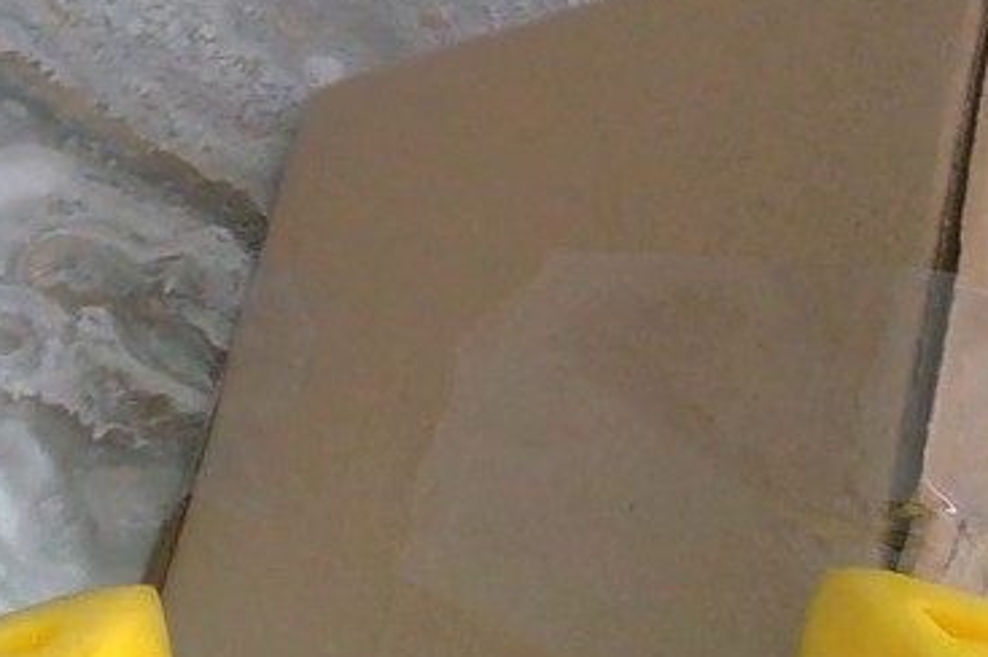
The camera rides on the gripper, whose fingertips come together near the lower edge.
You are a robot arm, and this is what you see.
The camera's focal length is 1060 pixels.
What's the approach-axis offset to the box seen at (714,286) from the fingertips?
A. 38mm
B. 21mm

A

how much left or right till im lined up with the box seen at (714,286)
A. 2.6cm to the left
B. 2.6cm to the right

B

